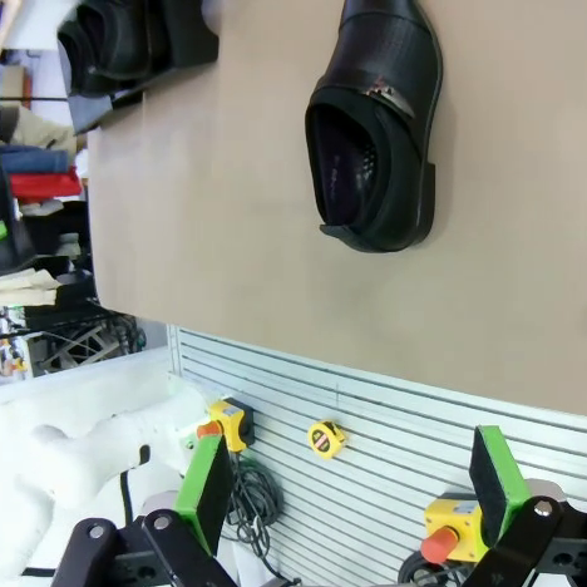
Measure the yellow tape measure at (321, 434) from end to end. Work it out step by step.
True span: about 5.7 cm
Edge pixels: (312, 425), (337, 450)
Apparent span = sqrt((337 - 312)^2 + (450 - 425)^2) = 35 px
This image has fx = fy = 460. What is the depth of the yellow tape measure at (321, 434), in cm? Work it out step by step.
Depth = focal length * true span / apparent span = 460 * 5.7 / 35 = 74.9 cm
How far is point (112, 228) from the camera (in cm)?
82.7
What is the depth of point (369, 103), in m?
0.313
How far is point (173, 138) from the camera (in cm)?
63.1
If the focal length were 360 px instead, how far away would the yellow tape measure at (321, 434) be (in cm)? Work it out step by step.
Depth = focal length * true span / apparent span = 360 * 5.7 / 35 = 58.6 cm
